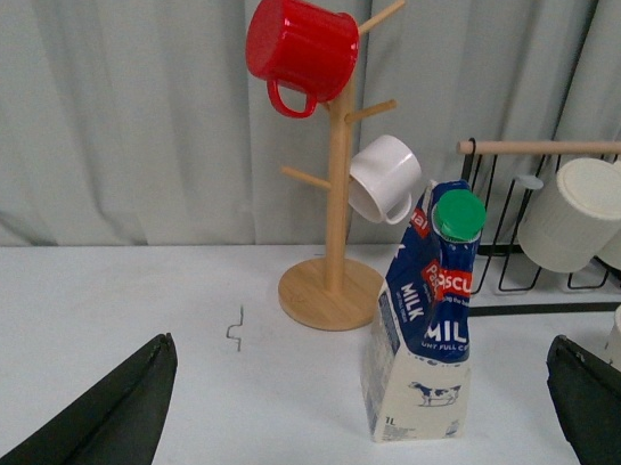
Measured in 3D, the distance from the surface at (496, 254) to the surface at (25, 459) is 23.8 in.
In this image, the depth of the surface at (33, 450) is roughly 2.6 in.
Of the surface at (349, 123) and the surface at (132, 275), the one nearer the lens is the surface at (349, 123).
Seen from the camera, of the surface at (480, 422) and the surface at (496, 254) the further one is the surface at (496, 254).
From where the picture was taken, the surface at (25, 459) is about 2.5 in away.
